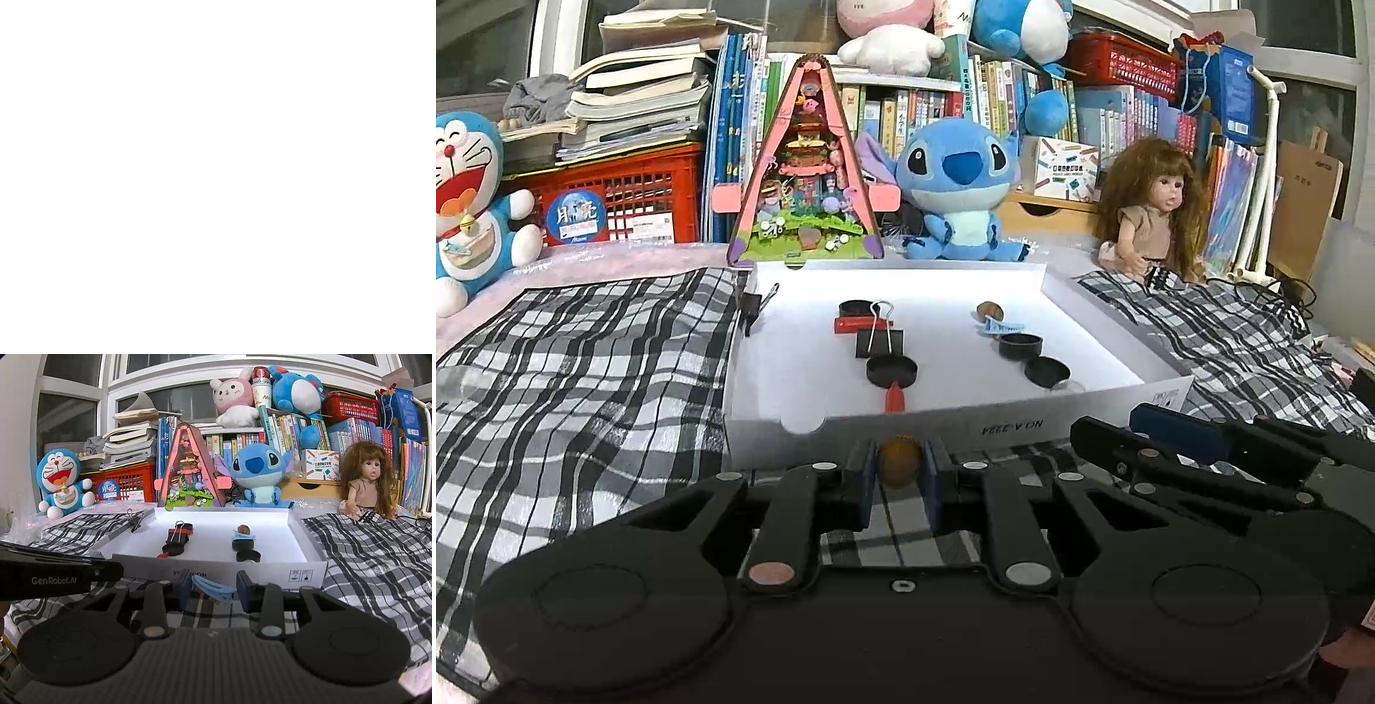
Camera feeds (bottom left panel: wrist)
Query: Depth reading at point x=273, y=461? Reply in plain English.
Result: The range from the camera to point x=273, y=461 is 18.5 inches.
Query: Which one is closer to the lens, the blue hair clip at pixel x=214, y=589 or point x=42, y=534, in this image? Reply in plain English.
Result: Between point x=42, y=534 and the blue hair clip at pixel x=214, y=589, the nearer to the camera turns out to be the blue hair clip at pixel x=214, y=589.
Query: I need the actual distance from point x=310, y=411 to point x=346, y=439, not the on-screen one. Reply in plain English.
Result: Measured in 3D, the distance from point x=310, y=411 to point x=346, y=439 is 6.5 inches.
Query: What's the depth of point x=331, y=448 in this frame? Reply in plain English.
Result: Point x=331, y=448 has a depth from the camera of 22.4 inches.
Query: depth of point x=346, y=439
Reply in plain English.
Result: Looking through the camera, point x=346, y=439 is about 19.9 inches away.
